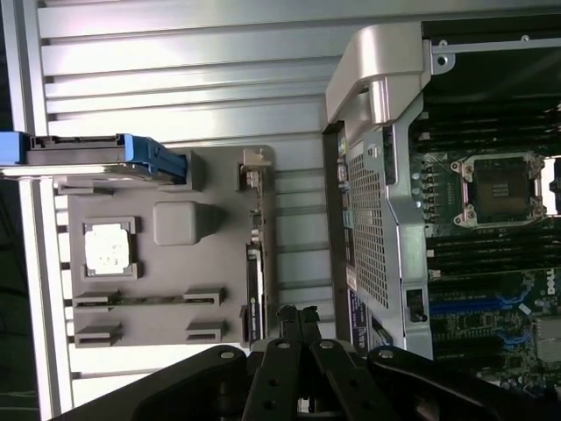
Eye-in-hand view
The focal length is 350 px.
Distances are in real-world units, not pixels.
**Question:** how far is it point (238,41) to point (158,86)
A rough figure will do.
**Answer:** 10 cm

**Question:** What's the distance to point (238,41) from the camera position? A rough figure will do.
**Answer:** 37 cm

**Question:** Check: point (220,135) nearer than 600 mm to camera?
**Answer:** yes

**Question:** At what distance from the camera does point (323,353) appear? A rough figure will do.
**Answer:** 10 cm

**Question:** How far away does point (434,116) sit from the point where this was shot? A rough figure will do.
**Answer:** 35 cm

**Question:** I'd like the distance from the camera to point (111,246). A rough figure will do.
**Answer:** 35 cm

